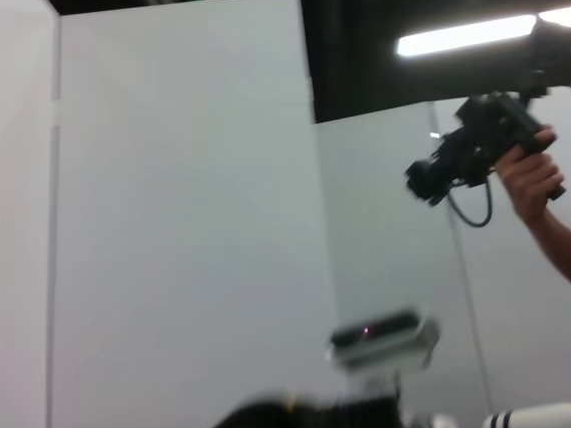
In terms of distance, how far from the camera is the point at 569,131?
1553 millimetres

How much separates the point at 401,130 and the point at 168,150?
80.1 cm

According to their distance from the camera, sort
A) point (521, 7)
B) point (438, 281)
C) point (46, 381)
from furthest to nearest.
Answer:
point (521, 7) → point (438, 281) → point (46, 381)

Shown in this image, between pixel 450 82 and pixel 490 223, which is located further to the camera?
pixel 450 82

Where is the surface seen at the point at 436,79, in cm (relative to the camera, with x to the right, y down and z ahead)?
(120.3, -107.2, 493.7)

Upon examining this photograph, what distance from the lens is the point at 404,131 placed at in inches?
61.85

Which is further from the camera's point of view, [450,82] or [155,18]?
[450,82]

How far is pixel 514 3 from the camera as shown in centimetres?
458.6

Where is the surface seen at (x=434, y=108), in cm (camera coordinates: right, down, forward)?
(38.2, -27.3, 158.9)

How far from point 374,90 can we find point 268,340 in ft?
14.221

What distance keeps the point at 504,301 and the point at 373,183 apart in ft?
1.337

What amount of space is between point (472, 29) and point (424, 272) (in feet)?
12.003

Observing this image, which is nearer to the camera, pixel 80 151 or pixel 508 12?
pixel 80 151

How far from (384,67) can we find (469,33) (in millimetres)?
687

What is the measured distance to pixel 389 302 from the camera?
1.434m

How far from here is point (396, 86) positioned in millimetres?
4941

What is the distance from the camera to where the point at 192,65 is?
0.980 m

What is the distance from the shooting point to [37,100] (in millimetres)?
917

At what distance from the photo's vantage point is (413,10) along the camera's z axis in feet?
14.992

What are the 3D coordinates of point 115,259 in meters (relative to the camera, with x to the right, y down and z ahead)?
(-0.248, 0.067, 0.888)

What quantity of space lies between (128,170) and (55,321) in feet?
0.800

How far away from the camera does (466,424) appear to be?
135.6 centimetres

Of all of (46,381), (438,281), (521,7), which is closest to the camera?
(46,381)
